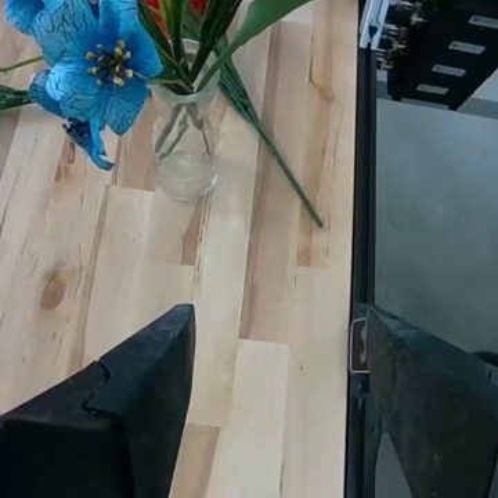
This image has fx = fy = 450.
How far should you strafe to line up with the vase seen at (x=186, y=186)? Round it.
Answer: 0.07 m left
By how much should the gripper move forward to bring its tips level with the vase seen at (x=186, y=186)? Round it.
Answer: Roughly 0.30 m
